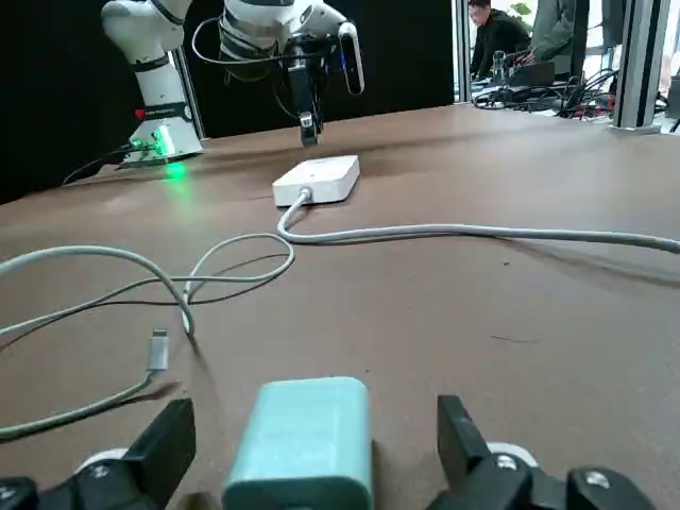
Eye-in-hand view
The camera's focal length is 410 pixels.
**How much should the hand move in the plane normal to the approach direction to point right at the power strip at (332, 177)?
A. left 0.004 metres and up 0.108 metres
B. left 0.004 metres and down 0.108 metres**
A

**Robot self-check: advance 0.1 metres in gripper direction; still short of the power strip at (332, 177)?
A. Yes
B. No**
A

